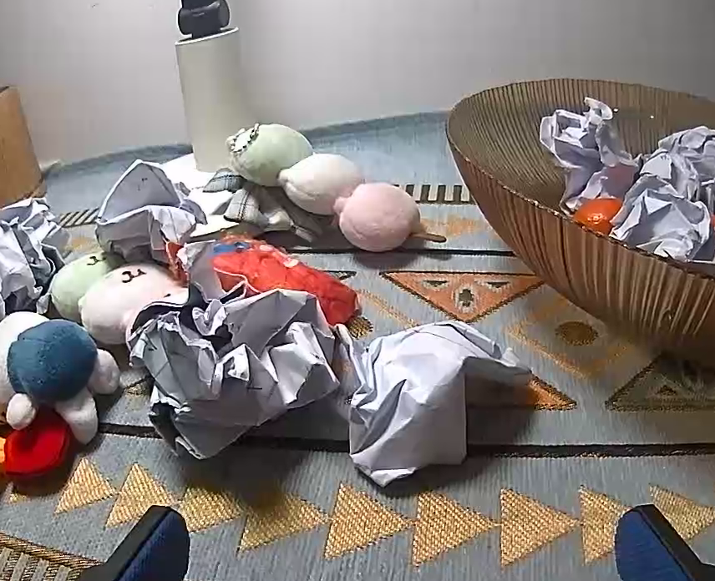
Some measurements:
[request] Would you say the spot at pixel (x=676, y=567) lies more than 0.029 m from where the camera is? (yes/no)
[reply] Yes.
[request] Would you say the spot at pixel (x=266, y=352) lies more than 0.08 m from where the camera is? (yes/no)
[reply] Yes.
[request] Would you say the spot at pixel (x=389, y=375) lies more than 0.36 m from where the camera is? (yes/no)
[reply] No.
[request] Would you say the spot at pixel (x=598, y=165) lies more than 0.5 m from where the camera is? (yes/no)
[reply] No.
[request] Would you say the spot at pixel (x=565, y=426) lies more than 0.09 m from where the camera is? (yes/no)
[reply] Yes.
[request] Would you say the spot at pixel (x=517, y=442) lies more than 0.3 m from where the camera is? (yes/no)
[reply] No.
